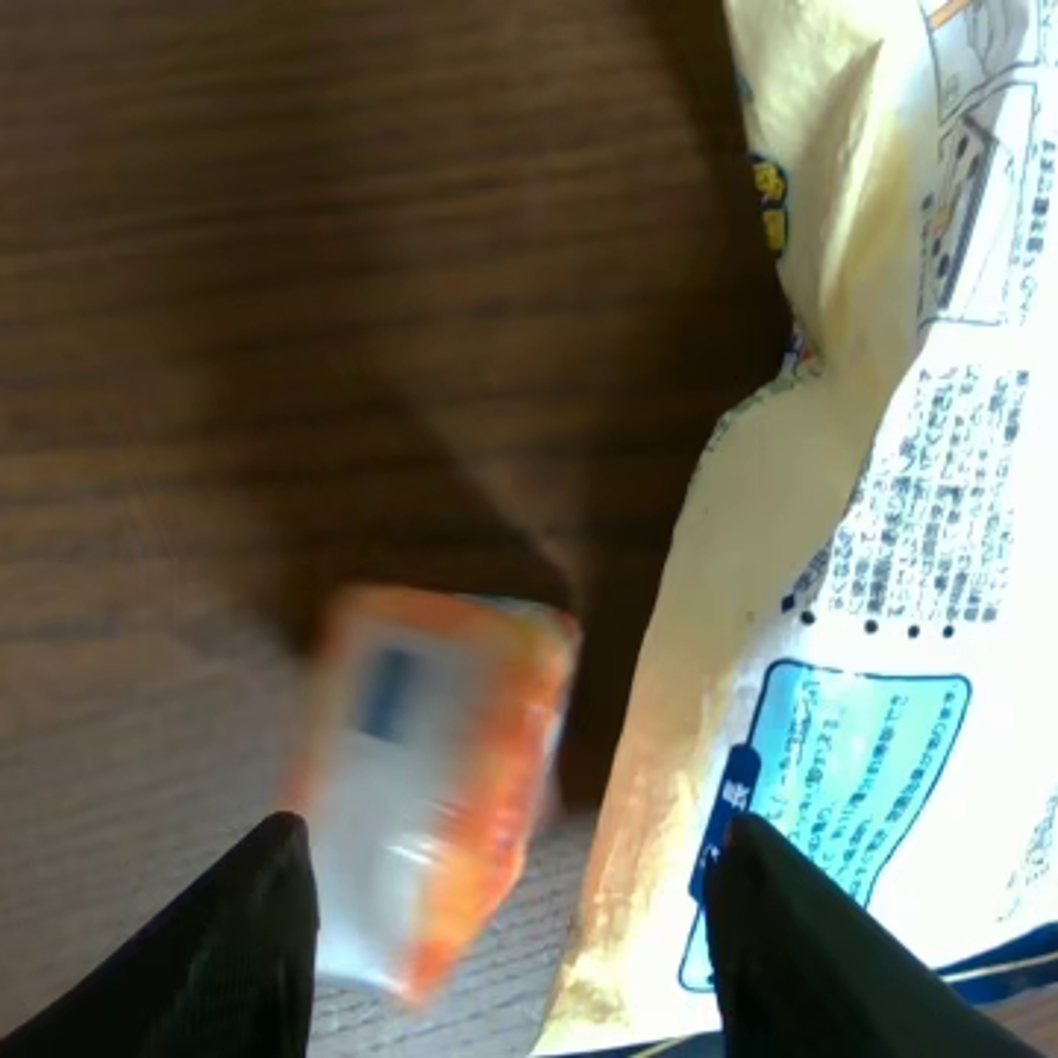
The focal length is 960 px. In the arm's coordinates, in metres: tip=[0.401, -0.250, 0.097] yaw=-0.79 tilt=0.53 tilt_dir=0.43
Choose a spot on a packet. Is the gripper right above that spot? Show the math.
Packet: pixel (442, 671)
Spot straight below the gripper: (423, 752)
Error right in the image ≈ 0.003 m
Error up in the image ≈ 0.013 m
Image right, in the arm's axes = (cos(yaw), sin(yaw)) = (cos(-0.79), sin(-0.79)) = (0.704, -0.710)
Image up, in the arm's axes = (-sin(yaw), cos(yaw)) = (0.710, 0.704)
Move = error right × image right + error up × image up = 0.003 × (0.704, -0.710) + 0.013 × (0.710, 0.704) = (0.011, 0.007) m
Goal = tip + move = (0.401, -0.250) + (0.011, 0.007) = (0.412, -0.243) m
Length of the move = √(0.011² + 0.007²) = 0.013 m
Lined up (within 0.02 m)? 0.013 < 0.02, so yes
